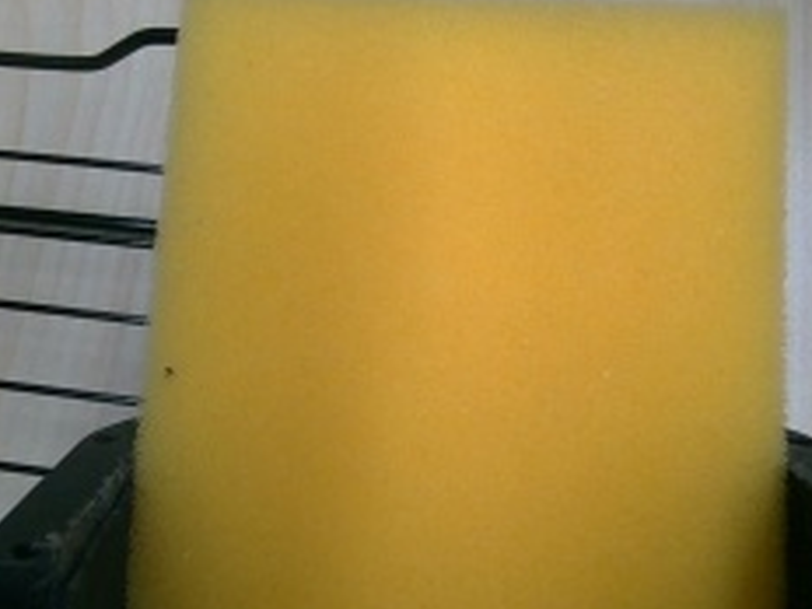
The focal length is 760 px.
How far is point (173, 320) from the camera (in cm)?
7.9
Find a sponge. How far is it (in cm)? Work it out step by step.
Pixel: (456, 414)
Endpoints: (148, 413), (782, 413)
Size in the image = 782 − 148 = 634 px
True size ≈ 6.7 cm
Depth = focal length × true size / size in the image = 760 × 6.7 / 634 = 8.0 cm
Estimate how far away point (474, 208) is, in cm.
7.6
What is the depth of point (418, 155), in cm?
7.7
